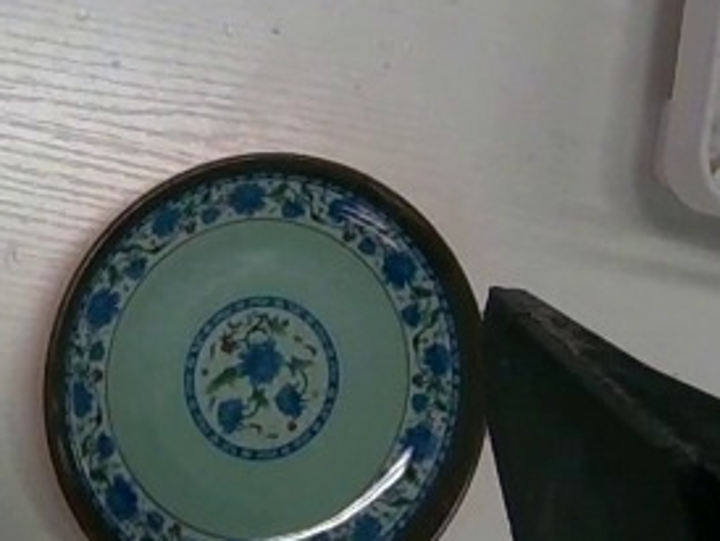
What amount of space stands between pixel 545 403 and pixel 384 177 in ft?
0.834

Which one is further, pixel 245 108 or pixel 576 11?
pixel 576 11

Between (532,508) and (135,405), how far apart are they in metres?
0.216

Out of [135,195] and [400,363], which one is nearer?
[135,195]

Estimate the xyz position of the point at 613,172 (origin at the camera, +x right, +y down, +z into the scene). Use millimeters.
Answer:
(97, -38, 410)

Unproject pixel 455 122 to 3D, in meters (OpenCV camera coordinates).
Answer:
(0.035, -0.055, 0.384)

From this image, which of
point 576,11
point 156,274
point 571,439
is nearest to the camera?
point 571,439

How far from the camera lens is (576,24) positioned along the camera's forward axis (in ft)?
1.329

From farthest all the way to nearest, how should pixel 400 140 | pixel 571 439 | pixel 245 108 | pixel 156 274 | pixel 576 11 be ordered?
pixel 576 11 > pixel 400 140 > pixel 245 108 > pixel 156 274 > pixel 571 439

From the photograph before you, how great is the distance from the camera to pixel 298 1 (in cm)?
36.1

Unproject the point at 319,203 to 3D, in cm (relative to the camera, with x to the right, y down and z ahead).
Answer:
(-1.4, -2.3, 34.7)

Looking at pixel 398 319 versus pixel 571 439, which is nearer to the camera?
pixel 571 439

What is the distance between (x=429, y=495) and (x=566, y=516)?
247mm

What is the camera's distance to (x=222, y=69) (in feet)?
1.148

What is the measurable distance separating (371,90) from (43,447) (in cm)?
16.7

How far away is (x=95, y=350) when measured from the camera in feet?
1.041

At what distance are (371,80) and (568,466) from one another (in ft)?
0.892

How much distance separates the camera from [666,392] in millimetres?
107

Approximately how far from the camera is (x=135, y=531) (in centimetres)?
32.0

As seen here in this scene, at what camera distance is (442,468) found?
361mm

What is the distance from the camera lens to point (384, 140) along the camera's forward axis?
37.3 cm

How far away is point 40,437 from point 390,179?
150 millimetres

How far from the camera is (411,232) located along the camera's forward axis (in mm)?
357
